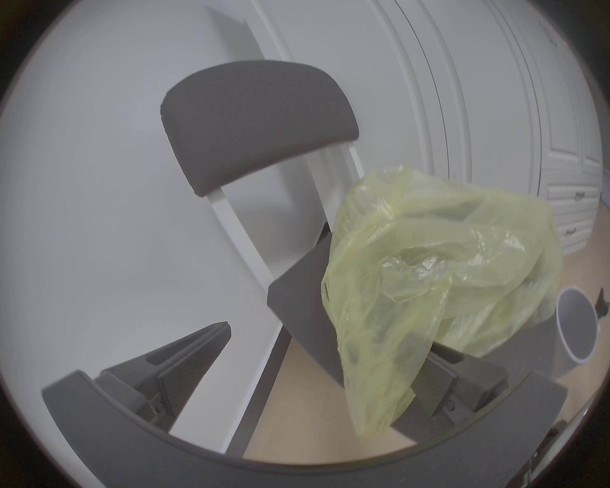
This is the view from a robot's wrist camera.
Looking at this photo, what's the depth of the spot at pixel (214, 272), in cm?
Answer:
About 40.1 cm.
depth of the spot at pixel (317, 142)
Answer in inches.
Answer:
About 10.6 in.
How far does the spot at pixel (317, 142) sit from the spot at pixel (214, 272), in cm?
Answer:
About 39.0 cm.
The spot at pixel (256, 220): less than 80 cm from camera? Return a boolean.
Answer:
True
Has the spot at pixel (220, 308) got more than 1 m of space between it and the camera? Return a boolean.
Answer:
False
